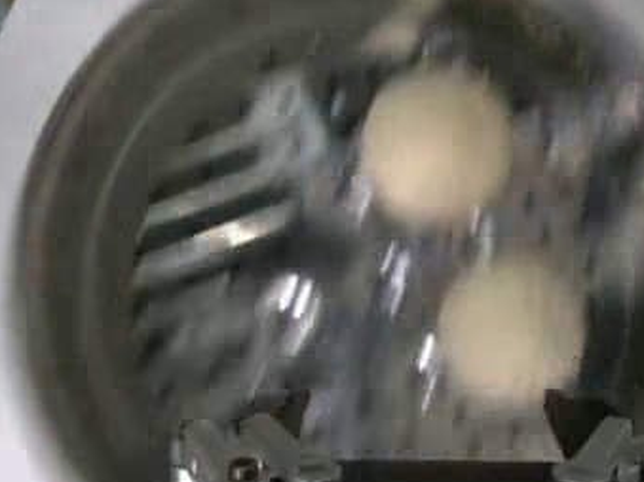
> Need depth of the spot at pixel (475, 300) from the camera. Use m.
roughly 0.310 meters
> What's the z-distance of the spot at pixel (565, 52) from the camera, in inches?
roughly 11.4 inches
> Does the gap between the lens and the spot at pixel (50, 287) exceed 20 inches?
no
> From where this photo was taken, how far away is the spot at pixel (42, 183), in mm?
roughly 258 millimeters
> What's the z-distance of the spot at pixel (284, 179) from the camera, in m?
roughly 0.323 meters
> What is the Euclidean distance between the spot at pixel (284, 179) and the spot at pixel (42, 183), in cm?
roughly 11.1 centimeters
